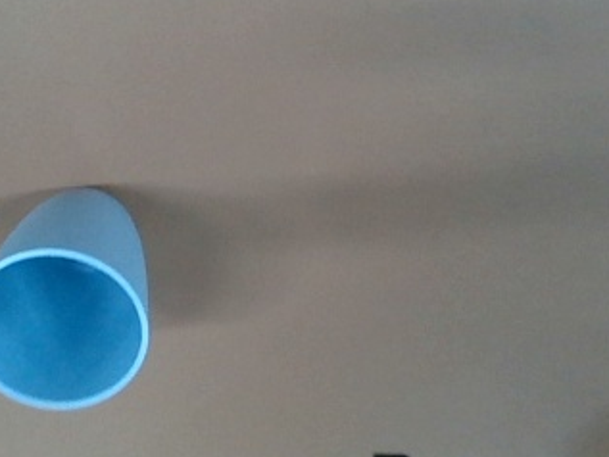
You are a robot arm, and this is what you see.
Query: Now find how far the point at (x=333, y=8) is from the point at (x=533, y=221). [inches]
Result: 6.6 in.
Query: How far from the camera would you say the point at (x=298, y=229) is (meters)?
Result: 0.415 m.
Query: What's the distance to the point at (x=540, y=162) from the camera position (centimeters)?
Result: 42.1 cm.
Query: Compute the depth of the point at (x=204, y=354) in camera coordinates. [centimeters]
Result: 43.9 cm.
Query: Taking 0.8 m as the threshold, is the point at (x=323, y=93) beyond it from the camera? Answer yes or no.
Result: No.
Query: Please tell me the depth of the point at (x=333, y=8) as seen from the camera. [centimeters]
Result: 36.9 cm.
